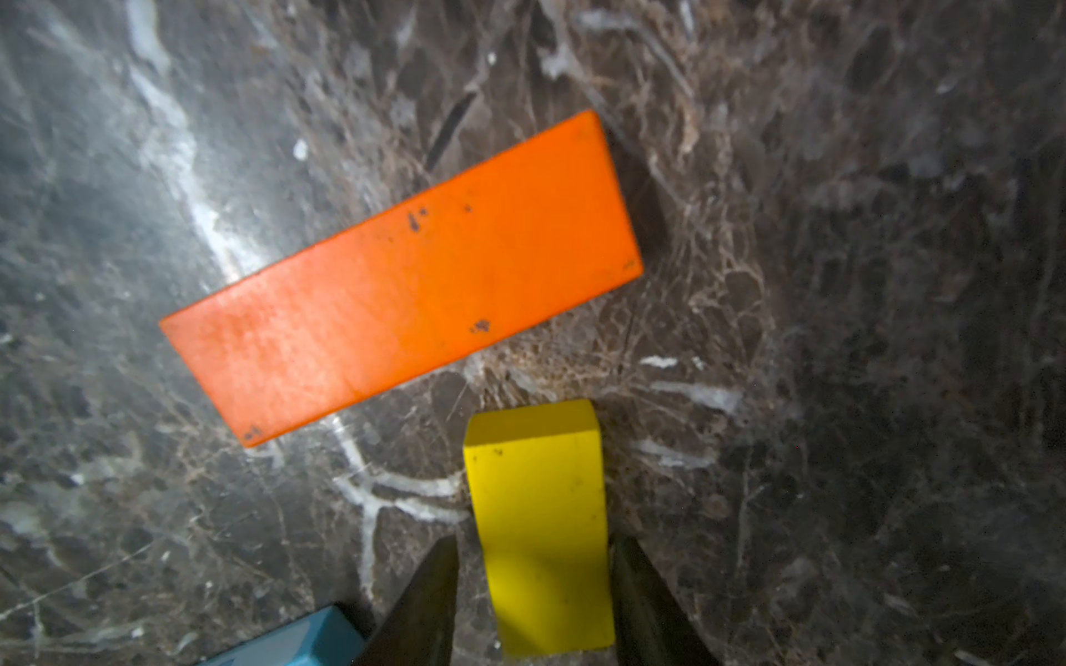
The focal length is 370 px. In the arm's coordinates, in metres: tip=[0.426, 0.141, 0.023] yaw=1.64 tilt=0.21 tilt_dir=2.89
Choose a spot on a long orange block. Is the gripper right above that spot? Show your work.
Long orange block: pixel (404, 275)
Spot straight below the gripper: (530, 555)
Offset right in the image: about -0.025 m
Offset up in the image: about 0.066 m
Image right, in the arm's axes = (cos(yaw), sin(yaw)) = (cos(1.64), sin(1.64)) = (-0.069, 0.998)
Image up, in the arm's axes = (-sin(yaw), cos(yaw)) = (-0.998, -0.069)
Move = offset right * image right + offset up * image up = -0.025 * (-0.069, 0.998) + 0.066 * (-0.998, -0.069) = (-0.064, -0.030) m
Target = tip + move = (0.426, 0.141) + (-0.064, -0.030) = (0.362, 0.111) m
Length of the move = sqrt((-0.064)^2 + (-0.030)^2) = 0.071 m
Lined up (within 0.02 m)? 0.071 >= 0.02, so no
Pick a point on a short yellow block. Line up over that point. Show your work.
Short yellow block: pixel (538, 518)
Spot straight below the gripper: (530, 555)
Offset right in the image: about 0.001 m
Offset up in the image: about 0.016 m
Image right, in the arm's axes = (cos(yaw), sin(yaw)) = (cos(1.64), sin(1.64)) = (-0.069, 0.998)
Image up, in the arm's axes = (-sin(yaw), cos(yaw)) = (-0.998, -0.069)
Move = offset right * image right + offset up * image up = 0.001 * (-0.069, 0.998) + 0.016 * (-0.998, -0.069) = (-0.016, 0.000) m
Target = tip + move = (0.426, 0.141) + (-0.016, 0.000) = (0.410, 0.141) m
Length of the move = sqrt((-0.016)^2 + 0.000^2) = 0.016 m
Already lined up (within 0.02 m)? 0.016 < 0.02, so yes
